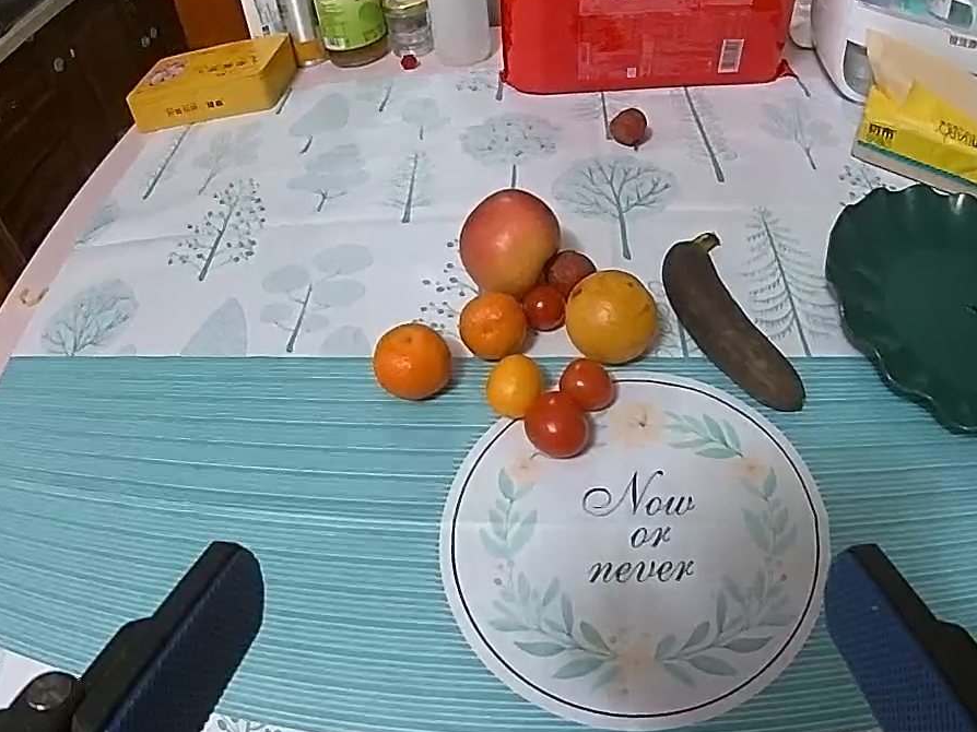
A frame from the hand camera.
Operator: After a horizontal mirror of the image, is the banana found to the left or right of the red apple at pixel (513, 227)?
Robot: left
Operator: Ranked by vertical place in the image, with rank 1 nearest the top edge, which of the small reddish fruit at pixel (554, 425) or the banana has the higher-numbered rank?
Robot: the small reddish fruit
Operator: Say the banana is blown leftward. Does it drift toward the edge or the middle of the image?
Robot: the middle
